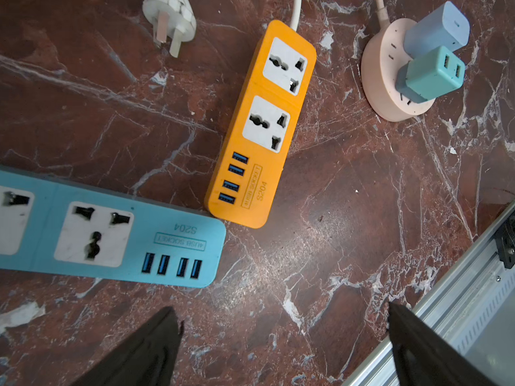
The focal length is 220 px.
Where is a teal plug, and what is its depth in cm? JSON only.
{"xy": [434, 76], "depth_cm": 20.8}
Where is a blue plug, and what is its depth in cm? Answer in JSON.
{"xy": [443, 28], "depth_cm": 21.1}
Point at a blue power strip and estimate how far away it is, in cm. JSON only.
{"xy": [44, 224], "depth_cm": 12.8}
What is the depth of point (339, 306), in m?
0.25
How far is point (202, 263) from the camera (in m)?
0.16
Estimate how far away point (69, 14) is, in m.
0.15
